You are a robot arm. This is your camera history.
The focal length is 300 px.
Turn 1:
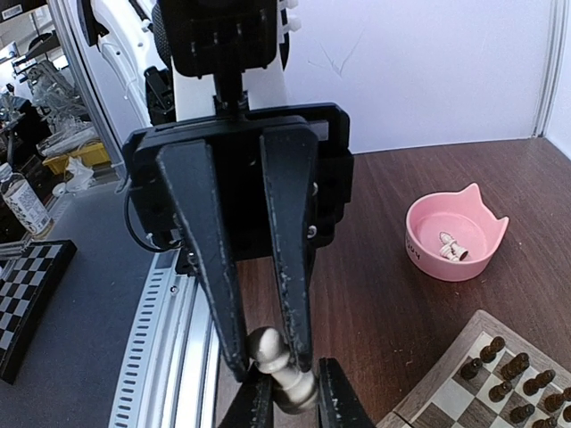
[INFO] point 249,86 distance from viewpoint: 12.7 centimetres
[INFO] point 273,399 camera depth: 6.7 centimetres
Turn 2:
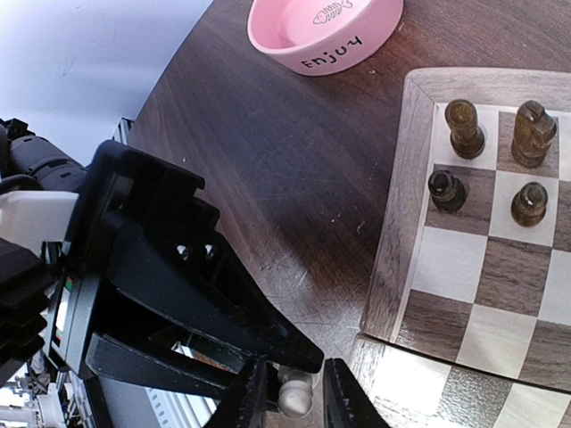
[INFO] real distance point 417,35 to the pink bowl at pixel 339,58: 5.8 centimetres
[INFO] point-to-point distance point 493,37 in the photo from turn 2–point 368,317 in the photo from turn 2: 18.3 centimetres
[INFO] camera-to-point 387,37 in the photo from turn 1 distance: 47.7 centimetres
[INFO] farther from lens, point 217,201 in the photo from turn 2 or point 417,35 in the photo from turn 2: point 217,201 in the photo from turn 2
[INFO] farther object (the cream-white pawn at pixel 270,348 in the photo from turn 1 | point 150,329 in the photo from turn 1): point 150,329 in the photo from turn 1
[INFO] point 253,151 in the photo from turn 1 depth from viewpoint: 11.5 centimetres
